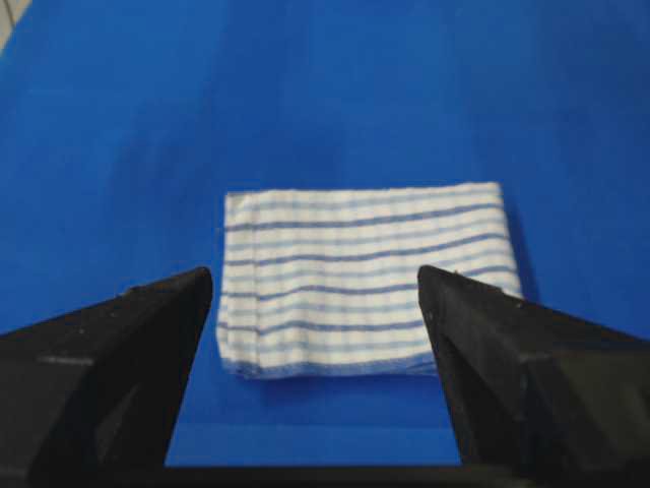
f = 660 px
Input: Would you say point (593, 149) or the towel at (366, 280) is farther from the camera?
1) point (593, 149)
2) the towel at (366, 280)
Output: 1
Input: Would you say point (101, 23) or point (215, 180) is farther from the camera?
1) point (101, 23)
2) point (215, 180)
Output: 1
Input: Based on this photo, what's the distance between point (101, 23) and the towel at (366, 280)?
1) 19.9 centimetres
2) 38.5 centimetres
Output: 2
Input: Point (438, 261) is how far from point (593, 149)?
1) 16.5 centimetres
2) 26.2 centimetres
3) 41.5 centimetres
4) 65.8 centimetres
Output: 1
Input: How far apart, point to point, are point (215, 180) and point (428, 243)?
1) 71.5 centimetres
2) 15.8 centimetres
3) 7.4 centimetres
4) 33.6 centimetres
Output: 2
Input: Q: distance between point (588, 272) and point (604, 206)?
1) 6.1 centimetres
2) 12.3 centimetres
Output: 1
